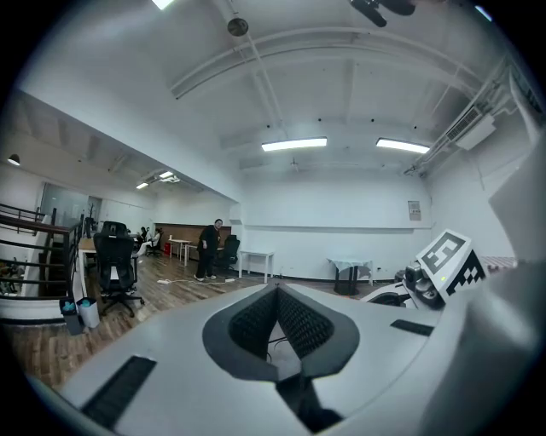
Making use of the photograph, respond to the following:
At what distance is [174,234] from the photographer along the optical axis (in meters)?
5.19

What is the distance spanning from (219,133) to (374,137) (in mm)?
3949

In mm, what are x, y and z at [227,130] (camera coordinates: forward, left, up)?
(2795, 1223, 2263)

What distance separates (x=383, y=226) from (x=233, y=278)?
4.65 metres

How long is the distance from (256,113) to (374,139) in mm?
2920

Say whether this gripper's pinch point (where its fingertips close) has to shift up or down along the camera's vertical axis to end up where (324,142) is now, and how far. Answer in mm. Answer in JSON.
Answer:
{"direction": "up", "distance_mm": 1553}

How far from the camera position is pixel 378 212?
317.6 centimetres

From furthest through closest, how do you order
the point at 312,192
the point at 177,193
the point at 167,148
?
the point at 177,193 → the point at 312,192 → the point at 167,148

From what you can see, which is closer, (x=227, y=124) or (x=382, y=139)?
(x=382, y=139)

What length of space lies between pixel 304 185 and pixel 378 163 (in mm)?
2349

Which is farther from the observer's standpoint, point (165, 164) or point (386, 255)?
point (386, 255)

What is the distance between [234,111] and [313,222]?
3.47m

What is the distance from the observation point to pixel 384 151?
2704 millimetres

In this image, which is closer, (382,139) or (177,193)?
(382,139)

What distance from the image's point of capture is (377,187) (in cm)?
321.6

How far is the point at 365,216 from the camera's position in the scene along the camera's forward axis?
128.91 inches

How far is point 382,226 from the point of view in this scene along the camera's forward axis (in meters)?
3.11

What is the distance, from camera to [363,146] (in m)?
2.76

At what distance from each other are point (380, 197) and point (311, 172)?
221.9cm

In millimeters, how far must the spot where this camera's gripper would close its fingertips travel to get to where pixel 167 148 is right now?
2834

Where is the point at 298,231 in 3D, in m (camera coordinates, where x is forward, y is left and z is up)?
(3.793, -0.680, -0.362)

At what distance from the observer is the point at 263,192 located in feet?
13.56

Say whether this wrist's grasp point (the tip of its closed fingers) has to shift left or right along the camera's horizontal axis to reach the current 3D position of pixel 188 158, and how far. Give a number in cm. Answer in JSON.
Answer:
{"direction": "left", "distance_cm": 177.6}

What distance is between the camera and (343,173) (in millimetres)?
3519

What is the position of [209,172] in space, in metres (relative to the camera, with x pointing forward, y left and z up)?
(2.822, 1.595, 1.136)

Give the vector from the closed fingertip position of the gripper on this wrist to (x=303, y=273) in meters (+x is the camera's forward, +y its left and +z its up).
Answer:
(3.539, -0.828, -1.592)

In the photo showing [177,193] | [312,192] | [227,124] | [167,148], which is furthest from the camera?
[177,193]
